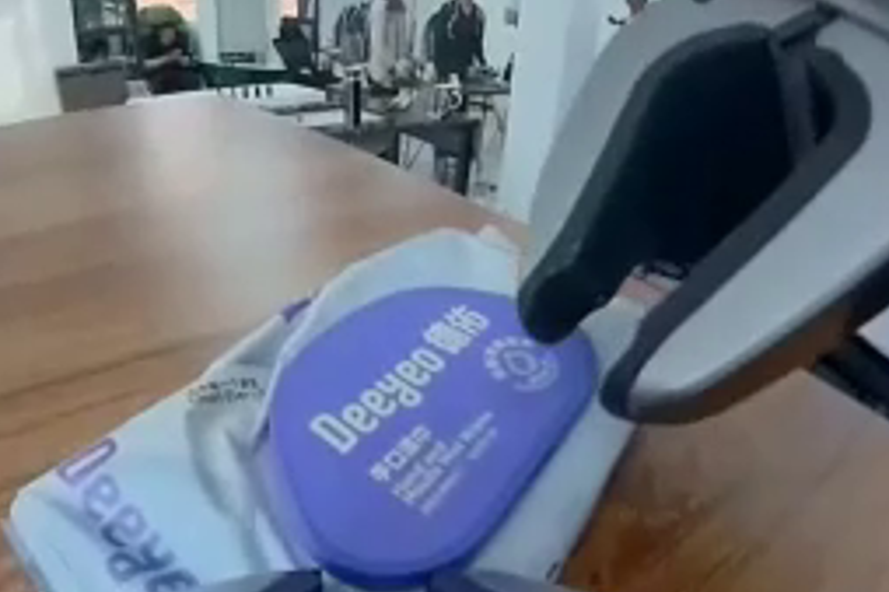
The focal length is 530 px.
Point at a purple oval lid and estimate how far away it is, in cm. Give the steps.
Pixel: (411, 425)
Endpoints: (309, 345), (516, 500)
Apparent span = √((516 - 309)² + (500 - 345)²) = 259 px
True span ≈ 7.2 cm
Distance = focal length · true span / apparent span = 530 · 7.2 / 259 = 14.7 cm
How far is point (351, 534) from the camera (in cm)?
11.3
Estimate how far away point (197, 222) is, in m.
0.34
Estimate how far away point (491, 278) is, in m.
0.19
